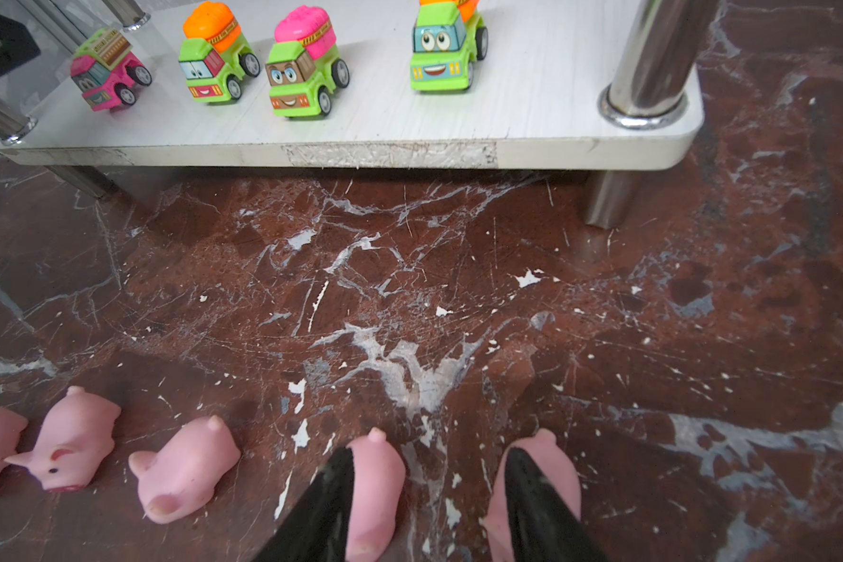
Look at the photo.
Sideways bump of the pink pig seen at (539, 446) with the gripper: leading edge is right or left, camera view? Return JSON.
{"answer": "right"}
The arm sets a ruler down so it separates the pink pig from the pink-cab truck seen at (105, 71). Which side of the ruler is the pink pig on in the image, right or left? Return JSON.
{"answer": "right"}
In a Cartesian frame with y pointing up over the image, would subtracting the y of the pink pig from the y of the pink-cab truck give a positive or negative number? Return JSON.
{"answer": "positive"}
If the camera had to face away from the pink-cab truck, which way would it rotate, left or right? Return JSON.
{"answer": "right"}
